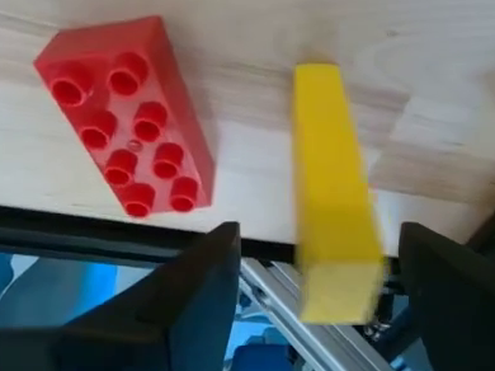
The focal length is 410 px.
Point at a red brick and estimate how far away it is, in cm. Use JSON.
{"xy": [128, 116], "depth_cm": 11.9}
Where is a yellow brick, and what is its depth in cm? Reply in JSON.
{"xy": [328, 191], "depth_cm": 9.1}
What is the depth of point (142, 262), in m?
0.196
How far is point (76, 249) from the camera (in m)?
0.188
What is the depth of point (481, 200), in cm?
18.2
